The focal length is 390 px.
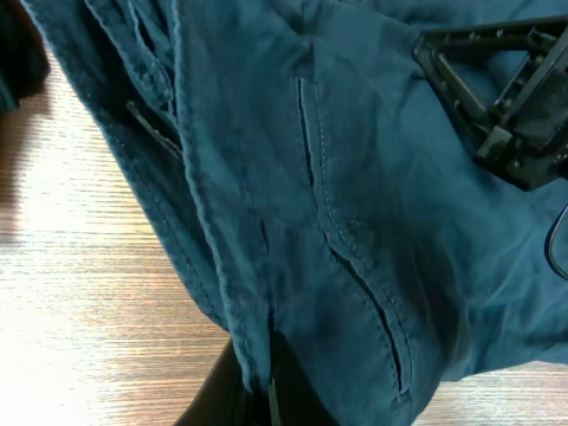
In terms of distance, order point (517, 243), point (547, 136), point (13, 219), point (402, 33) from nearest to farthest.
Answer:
point (547, 136)
point (13, 219)
point (402, 33)
point (517, 243)

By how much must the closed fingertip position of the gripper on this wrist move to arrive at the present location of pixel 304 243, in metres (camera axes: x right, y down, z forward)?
(0.017, -0.018, 0.108)

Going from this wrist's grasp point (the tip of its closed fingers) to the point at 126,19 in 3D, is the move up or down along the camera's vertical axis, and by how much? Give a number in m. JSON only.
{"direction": "up", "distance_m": 0.116}

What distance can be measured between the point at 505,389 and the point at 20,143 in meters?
0.357

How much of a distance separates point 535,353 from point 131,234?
0.913 ft

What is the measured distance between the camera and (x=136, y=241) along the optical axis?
0.707 ft

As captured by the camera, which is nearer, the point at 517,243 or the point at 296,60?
the point at 296,60

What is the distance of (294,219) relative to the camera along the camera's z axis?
0.664 ft

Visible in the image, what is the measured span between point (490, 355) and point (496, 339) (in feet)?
0.039

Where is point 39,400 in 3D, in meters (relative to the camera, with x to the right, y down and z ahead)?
(-0.141, 0.108, 0.211)

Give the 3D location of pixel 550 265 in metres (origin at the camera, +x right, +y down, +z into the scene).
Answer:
(0.179, 0.035, 0.267)

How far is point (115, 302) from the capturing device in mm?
216

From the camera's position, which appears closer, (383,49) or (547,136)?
(547,136)

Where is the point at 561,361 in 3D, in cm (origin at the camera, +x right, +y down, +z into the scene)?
(20.1, 10.8, 28.8)

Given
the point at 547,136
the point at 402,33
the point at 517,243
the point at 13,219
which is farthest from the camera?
the point at 517,243

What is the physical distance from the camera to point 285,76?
0.204 metres

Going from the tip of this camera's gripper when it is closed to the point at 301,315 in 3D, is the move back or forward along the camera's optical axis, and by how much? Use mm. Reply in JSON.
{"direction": "forward", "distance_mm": 95}

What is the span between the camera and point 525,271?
0.262 meters

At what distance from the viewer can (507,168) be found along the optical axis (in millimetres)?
171

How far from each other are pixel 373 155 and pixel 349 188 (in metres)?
0.025

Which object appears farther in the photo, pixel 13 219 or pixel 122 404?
pixel 122 404

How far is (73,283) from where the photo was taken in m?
0.209

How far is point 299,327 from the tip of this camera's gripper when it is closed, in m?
0.097

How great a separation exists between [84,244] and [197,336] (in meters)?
0.085

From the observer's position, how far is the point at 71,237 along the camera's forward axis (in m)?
0.207

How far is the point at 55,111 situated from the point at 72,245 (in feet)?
0.241

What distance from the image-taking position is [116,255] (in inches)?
8.40
